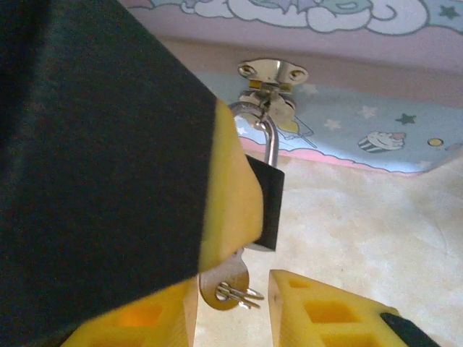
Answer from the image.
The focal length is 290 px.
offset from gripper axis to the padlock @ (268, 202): right 0.011 m, up 0.024 m
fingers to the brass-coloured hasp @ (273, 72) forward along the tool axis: 0.037 m
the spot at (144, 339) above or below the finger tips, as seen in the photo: below
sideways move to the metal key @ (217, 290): left 0.005 m
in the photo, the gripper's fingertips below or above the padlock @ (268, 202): below
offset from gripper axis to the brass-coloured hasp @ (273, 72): right 0.014 m, up 0.062 m
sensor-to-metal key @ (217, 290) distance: 0.085 m
